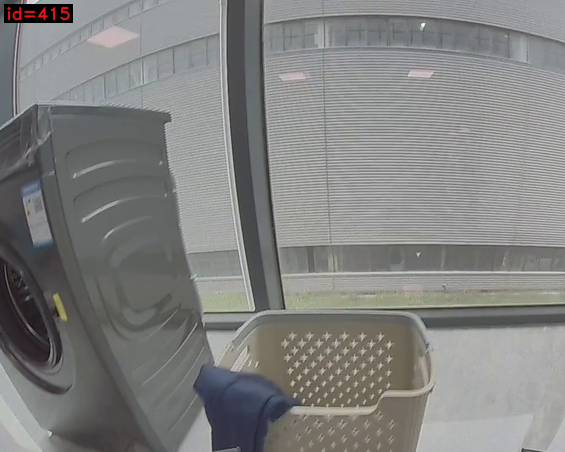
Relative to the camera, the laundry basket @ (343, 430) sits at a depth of 38.0 centimetres.
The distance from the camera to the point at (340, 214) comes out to 116.1 centimetres.
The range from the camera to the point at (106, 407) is 58.6 centimetres.
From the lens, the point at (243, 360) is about 58.4 centimetres away.
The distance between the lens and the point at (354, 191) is 113.1 centimetres.
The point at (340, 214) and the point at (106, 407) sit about 97.3 centimetres from each other.
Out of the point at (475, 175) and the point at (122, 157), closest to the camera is the point at (122, 157).
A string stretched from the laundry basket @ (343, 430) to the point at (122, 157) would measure 69.9 centimetres.
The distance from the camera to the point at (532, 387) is 60.9 centimetres.
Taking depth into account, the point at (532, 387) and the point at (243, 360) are 88.0 centimetres apart.
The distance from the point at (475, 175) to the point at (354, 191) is 47.4 centimetres.
